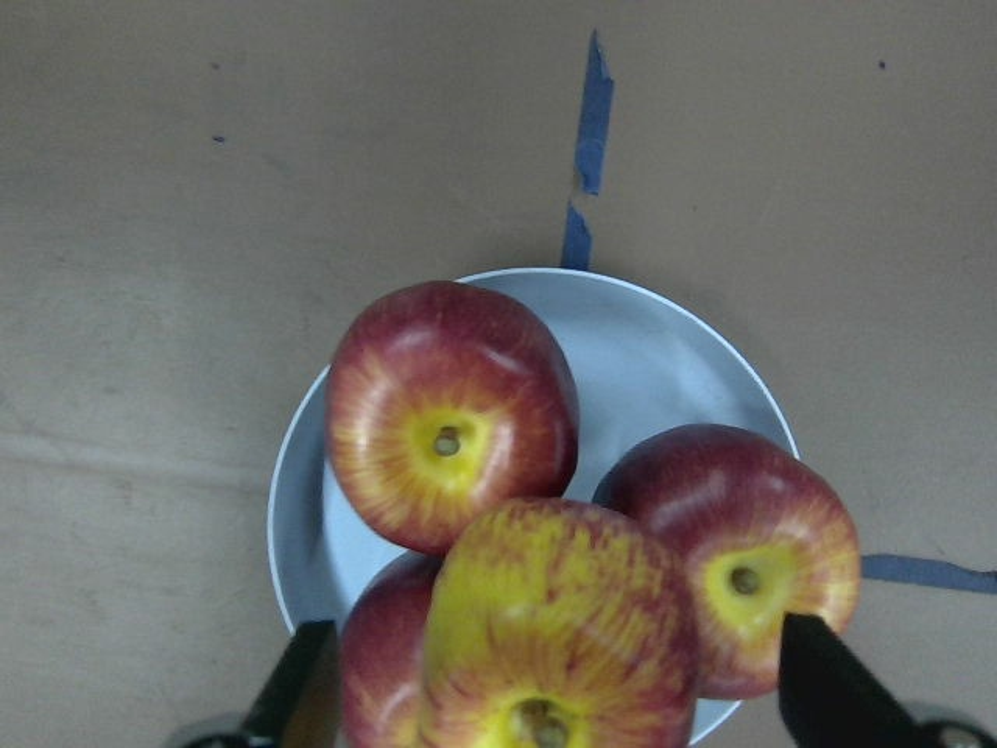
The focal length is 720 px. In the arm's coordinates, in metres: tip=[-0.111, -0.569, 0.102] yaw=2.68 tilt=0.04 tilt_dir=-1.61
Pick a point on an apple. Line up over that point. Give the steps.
Apple: at (452, 396)
Where the gripper would land: (556, 639)
Offset right in the picture ≈ -0.024 m
Offset up in the picture ≈ 0.051 m
Picture right, in the arm's axes = (cos(yaw), sin(yaw)) = (cos(2.68), sin(2.68)) = (-0.895, 0.445)
Picture up, in the arm's axes = (-sin(yaw), cos(yaw)) = (-0.445, -0.895)
Move = offset right · picture right + offset up · picture up = -0.024 · (-0.895, 0.445) + 0.051 · (-0.445, -0.895) = (-0.001, -0.056) m
Target = tip + move = (-0.111, -0.569) + (-0.001, -0.056) = (-0.112, -0.625) m
Length of the move = √((-0.001)² + (-0.056)²) = 0.056 m
Lined up to begin with (within 0.02 m)? 0.056 ≥ 0.02, so no
